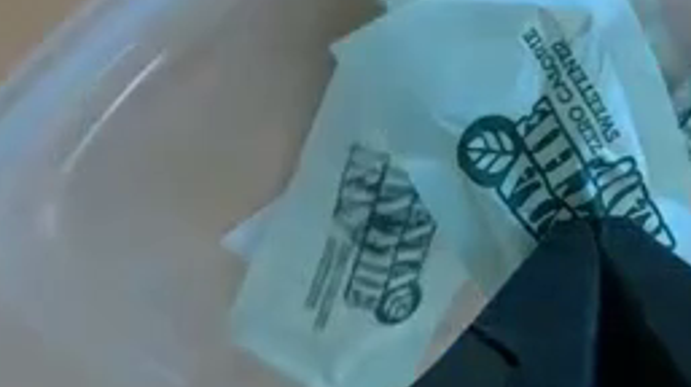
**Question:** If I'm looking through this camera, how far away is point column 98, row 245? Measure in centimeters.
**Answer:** 14.8

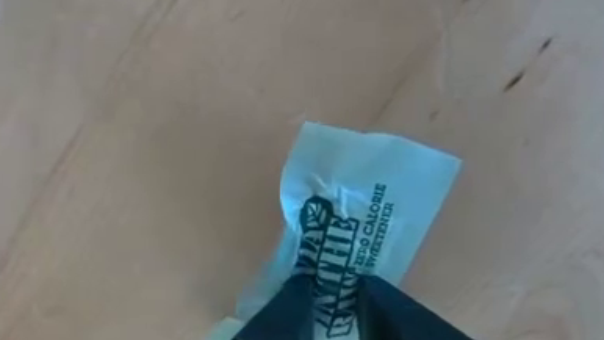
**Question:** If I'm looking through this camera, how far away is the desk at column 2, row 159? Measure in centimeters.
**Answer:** 10.1

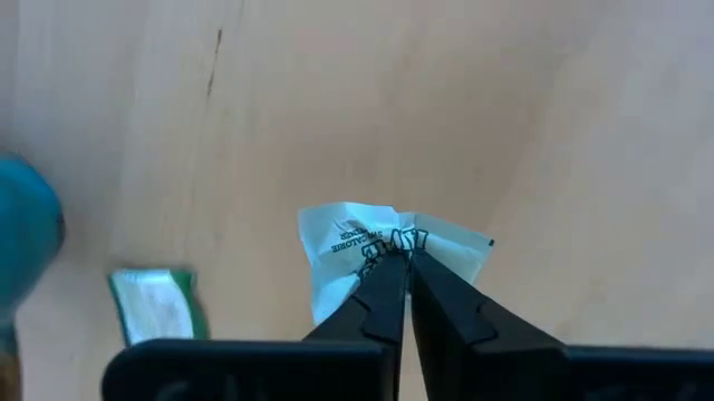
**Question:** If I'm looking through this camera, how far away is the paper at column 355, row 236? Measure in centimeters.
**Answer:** 11.2

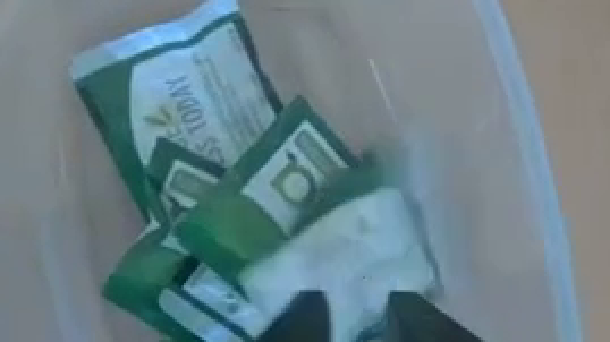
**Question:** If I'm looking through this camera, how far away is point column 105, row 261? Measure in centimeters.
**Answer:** 15.9

